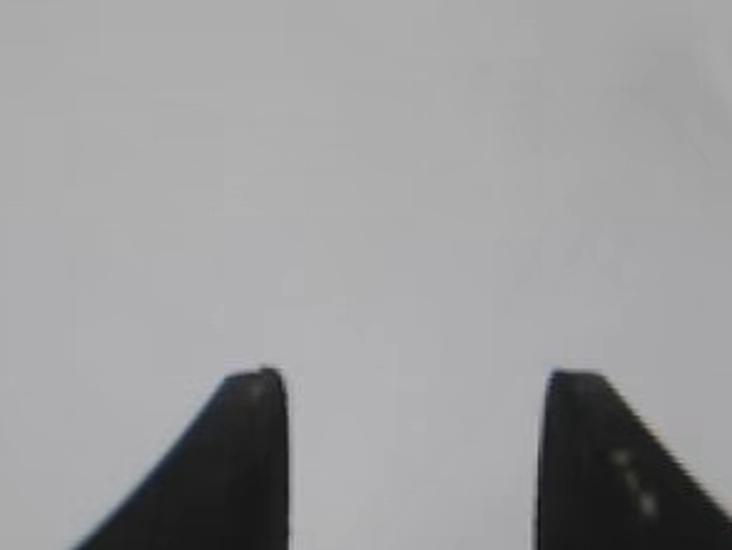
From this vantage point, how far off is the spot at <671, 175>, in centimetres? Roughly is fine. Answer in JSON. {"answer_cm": 40}
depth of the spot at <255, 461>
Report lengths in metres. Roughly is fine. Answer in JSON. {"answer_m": 0.10}
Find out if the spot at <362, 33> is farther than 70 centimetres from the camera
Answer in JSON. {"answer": false}
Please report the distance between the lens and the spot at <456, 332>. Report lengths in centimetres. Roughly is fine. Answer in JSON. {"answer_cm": 38}
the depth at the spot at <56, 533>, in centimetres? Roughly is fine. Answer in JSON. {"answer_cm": 36}
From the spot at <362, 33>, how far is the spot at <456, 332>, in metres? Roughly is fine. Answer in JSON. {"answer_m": 0.13}
